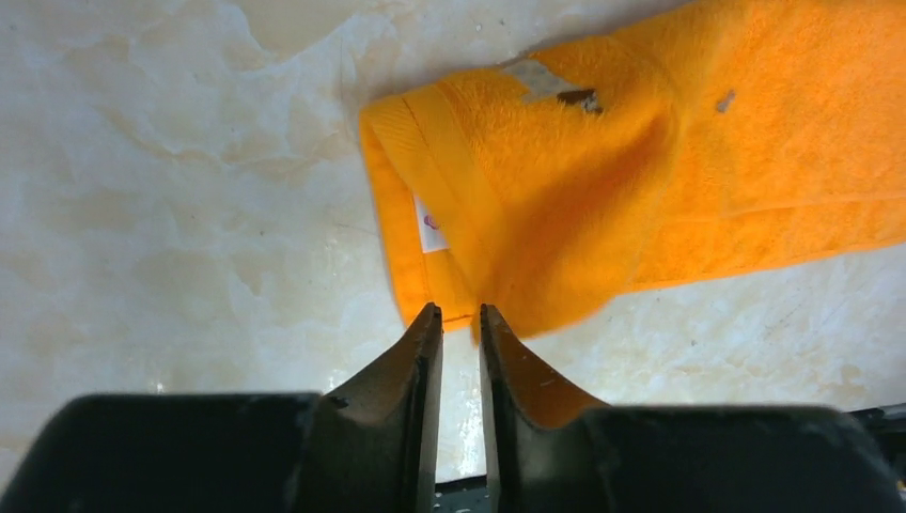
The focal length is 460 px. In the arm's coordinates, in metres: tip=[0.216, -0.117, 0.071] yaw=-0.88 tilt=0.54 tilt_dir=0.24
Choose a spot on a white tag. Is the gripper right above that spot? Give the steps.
White tag: pixel (428, 230)
Spot straight below the gripper: (426, 250)
Error right in the image ≈ 0.001 m
Error up in the image ≈ 0.009 m
Image right, in the arm's axes = (cos(yaw), sin(yaw)) = (cos(-0.88), sin(-0.88)) = (0.637, -0.771)
Image up, in the arm's axes = (-sin(yaw), cos(yaw)) = (0.771, 0.637)
Move = error right · image right + error up · image up = 0.001 · (0.637, -0.771) + 0.009 · (0.771, 0.637) = (0.008, 0.005) m
Goal = tip + move = (0.216, -0.117) + (0.008, 0.005) = (0.224, -0.112) m
Distance to move = √(0.008² + 0.005²) = 0.009 m
Lined up (within 0.02 m)? 0.009 < 0.02, so yes
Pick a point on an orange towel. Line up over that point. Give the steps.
Orange towel: pixel (674, 154)
Spot straight below the gripper: (426, 250)
Error right in the image ≈ 0.095 m
Error up in the image ≈ 0.044 m
Image right, in the arm's axes = (cos(yaw), sin(yaw)) = (cos(-0.88), sin(-0.88)) = (0.637, -0.771)
Image up, in the arm's axes = (-sin(yaw), cos(yaw)) = (0.771, 0.637)
Move = error right · image right + error up · image up = 0.095 · (0.637, -0.771) + 0.044 · (0.771, 0.637) = (0.094, -0.045) m
Goal = tip + move = (0.216, -0.117) + (0.094, -0.045) = (0.310, -0.162) m
Distance to move = √(0.094² + (-0.045)²) = 0.104 m
Already lined up (within 0.02 m)? 0.104 ≥ 0.02, so no
